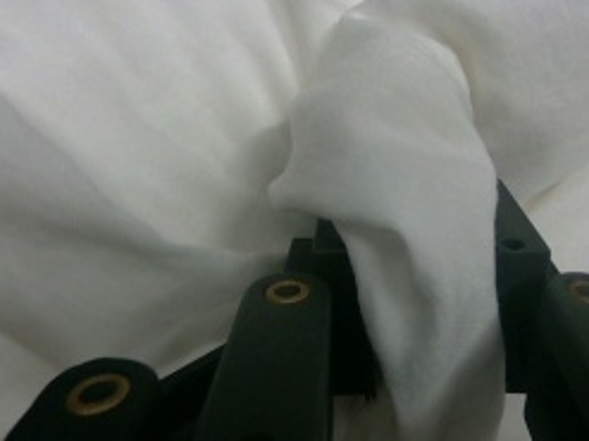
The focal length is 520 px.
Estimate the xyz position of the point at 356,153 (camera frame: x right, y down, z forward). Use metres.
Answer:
(0.010, -0.011, 0.082)

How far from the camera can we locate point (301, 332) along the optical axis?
6.6cm

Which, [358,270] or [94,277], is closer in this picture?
[358,270]

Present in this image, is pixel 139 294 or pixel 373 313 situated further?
pixel 139 294

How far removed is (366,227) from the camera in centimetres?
7.9

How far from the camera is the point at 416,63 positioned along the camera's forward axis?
0.088m

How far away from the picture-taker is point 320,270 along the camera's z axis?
0.269 ft

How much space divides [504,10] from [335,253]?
0.060 m

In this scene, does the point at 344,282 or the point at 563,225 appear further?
the point at 563,225

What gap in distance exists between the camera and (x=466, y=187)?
0.259 ft

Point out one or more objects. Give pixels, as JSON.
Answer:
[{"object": "cloth", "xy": [94, 125]}]

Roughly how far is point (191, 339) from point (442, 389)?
5.5 cm

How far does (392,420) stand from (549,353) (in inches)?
1.05

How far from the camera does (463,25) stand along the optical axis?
0.096 meters

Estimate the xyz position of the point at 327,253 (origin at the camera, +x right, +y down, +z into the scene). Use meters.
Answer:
(0.005, 0.005, 0.081)

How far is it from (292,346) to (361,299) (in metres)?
0.017

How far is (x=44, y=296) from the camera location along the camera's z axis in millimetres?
110

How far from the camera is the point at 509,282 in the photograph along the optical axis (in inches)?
2.95
